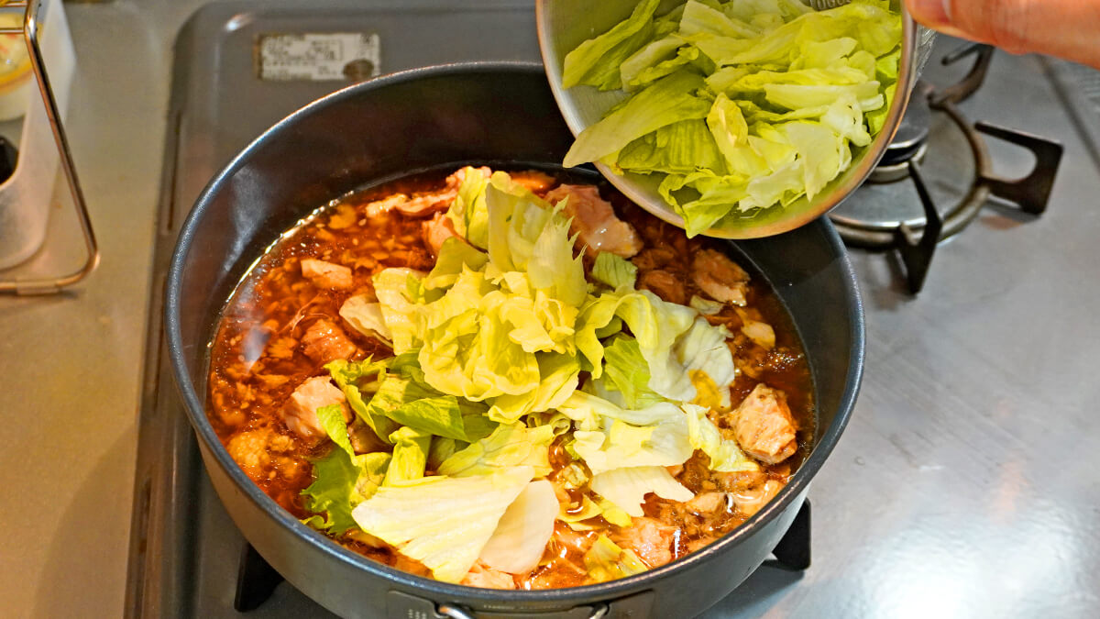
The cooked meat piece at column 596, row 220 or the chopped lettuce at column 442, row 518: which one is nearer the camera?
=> the chopped lettuce
